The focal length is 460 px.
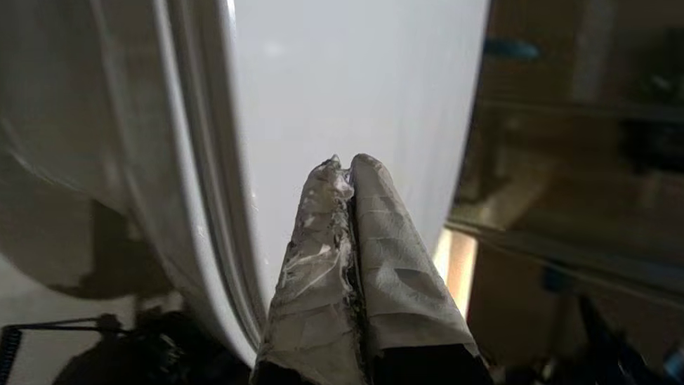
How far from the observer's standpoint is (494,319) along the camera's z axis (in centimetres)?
144.3

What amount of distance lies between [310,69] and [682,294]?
1.249 meters

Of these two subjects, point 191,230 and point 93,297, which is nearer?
point 191,230

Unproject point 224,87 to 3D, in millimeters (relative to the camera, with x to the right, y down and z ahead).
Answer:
(-60, -53, 229)

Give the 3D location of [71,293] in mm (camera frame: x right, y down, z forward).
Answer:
(-397, 149, 640)

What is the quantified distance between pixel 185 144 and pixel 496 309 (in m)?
1.362

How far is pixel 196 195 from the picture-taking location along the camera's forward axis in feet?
0.868

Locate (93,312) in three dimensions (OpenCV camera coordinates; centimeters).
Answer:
(-38.3, 18.6, 67.5)

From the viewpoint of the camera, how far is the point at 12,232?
1.852 ft

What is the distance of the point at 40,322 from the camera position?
0.608 meters

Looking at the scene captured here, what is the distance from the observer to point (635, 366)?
64.1cm

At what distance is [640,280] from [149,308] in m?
1.162

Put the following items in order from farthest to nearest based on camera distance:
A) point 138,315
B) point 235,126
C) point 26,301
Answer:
point 138,315 > point 26,301 > point 235,126

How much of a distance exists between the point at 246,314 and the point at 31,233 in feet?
1.475

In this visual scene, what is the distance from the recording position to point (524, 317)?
1385 mm

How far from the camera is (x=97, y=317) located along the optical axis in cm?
68.0

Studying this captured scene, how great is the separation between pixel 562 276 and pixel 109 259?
45.40 inches

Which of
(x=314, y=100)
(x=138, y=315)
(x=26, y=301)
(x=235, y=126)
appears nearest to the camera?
(x=235, y=126)

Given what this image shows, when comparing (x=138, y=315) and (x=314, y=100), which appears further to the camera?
(x=138, y=315)

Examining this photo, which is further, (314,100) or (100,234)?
(100,234)

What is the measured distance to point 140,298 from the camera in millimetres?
740

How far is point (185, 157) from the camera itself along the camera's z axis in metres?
0.253

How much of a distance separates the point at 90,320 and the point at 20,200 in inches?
8.41
